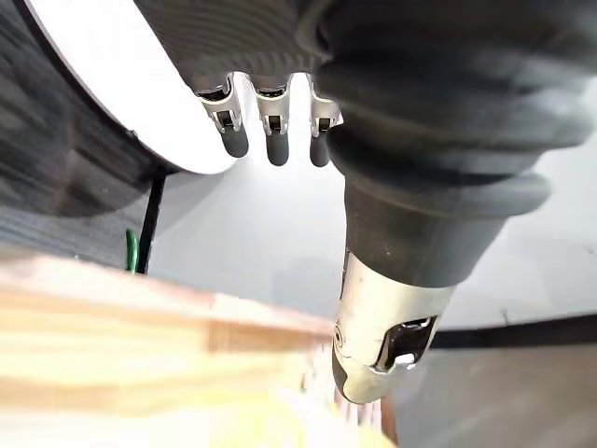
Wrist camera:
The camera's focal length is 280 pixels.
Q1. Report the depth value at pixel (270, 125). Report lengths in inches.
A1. 6.9 in

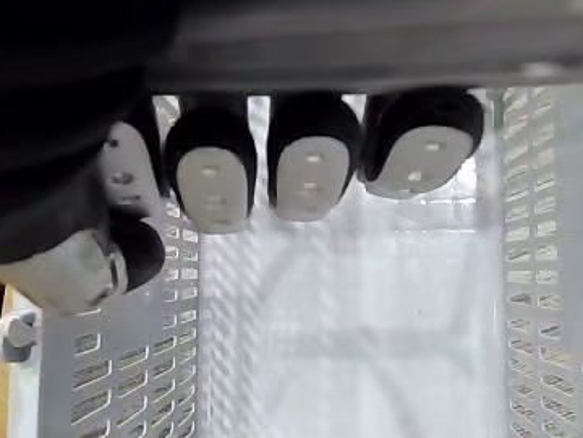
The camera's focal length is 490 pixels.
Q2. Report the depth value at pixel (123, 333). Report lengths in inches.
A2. 9.2 in

